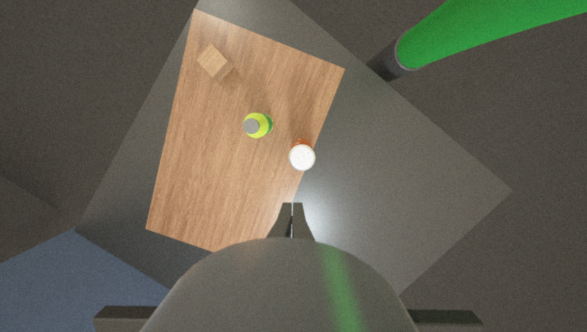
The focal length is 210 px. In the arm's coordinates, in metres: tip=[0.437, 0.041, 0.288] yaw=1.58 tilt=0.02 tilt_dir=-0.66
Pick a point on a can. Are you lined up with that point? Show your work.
Can: at (301, 155)
Spot straight below the gripper: (297, 158)
Error right in the image ≈ 0.007 m
Error up in the image ≈ 0.006 m
Image right, in the arm's axes = (cos(yaw), sin(yaw)) = (cos(1.58), sin(1.58)) = (-0.009, 1.000)
Image up, in the arm's axes = (-sin(yaw), cos(yaw)) = (-1.000, -0.009)
Move = error right * image right + error up * image up = 0.007 * (-0.009, 1.000) + 0.006 * (-1.000, -0.009) = (-0.006, 0.007) m
Goal = tip + move = (0.437, 0.041) + (-0.006, 0.007) = (0.431, 0.048) m
Length of the move = sqrt((-0.006)^2 + 0.007^2) = 0.009 m
Lined up (within 0.02 m)? 0.009 < 0.02, so yes
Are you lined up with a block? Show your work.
Block: at (214, 62)
Spot straight below the gripper: (297, 158)
Error right in the image ≈ -0.179 m
Error up in the image ≈ 0.197 m
Image right, in the arm's axes = (cos(yaw), sin(yaw)) = (cos(1.58), sin(1.58)) = (-0.009, 1.000)
Image up, in the arm's axes = (-sin(yaw), cos(yaw)) = (-1.000, -0.009)
Move = error right * image right + error up * image up = -0.179 * (-0.009, 1.000) + 0.197 * (-1.000, -0.009) = (-0.195, -0.181) m
Goal = tip + move = (0.437, 0.041) + (-0.195, -0.181) = (0.242, -0.140) m
Length of the move = sqrt((-0.195)^2 + (-0.181)^2) = 0.266 m
Lined up (within 0.02 m)? 0.266 >= 0.02, so no
